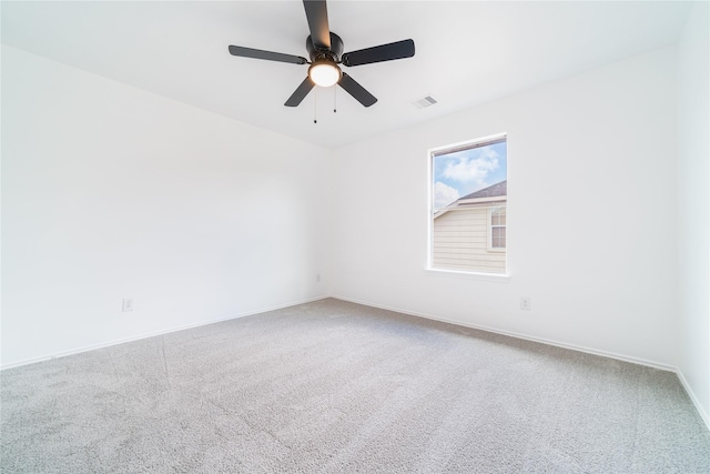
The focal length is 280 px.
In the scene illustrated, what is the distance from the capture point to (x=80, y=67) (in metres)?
2.51

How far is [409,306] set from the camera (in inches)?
150

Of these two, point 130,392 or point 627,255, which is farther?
point 627,255

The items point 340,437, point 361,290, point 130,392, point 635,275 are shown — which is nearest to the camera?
point 340,437

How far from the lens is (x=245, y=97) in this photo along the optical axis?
9.84ft

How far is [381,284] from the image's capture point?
13.6 ft

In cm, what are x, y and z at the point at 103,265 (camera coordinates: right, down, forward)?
(-242, 28, 266)

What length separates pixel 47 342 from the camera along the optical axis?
238cm

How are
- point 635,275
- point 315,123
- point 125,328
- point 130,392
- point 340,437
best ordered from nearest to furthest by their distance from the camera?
point 340,437, point 130,392, point 635,275, point 125,328, point 315,123

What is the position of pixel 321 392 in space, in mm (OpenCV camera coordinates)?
(-234, 1072, 1911)

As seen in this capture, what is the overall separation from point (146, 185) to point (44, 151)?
75cm

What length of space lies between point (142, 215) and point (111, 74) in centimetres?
135

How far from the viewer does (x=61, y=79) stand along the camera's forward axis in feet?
8.07

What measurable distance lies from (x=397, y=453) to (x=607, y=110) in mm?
3161

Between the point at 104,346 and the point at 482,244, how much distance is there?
4.12 meters

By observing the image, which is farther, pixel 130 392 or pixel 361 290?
pixel 361 290

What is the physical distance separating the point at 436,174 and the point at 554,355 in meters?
2.36

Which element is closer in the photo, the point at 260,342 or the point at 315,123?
the point at 260,342

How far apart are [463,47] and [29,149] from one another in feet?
12.1

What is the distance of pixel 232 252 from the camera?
11.8 ft

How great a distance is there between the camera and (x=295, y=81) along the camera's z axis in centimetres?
267

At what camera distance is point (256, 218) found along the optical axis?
386cm

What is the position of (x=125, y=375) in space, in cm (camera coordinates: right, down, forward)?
(-175, 106, 211)
